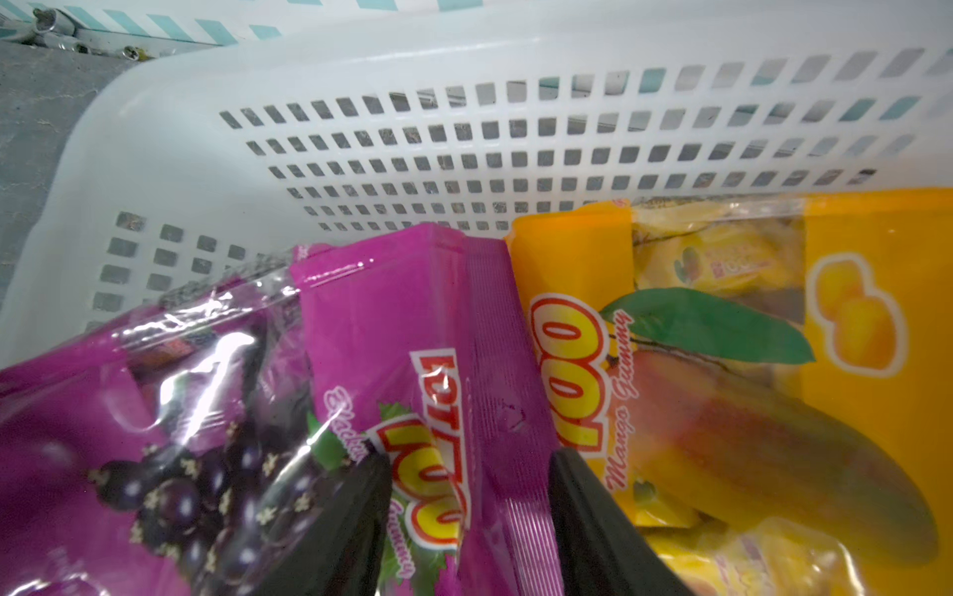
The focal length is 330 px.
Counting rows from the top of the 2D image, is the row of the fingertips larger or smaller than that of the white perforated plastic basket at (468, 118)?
larger
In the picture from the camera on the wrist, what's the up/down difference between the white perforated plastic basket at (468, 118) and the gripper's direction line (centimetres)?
8.5 centimeters up
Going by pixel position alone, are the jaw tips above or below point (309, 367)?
below
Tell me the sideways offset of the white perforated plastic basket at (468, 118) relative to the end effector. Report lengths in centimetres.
0.2 centimeters left
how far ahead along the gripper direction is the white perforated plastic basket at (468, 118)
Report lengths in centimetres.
roughly 8.5 centimeters
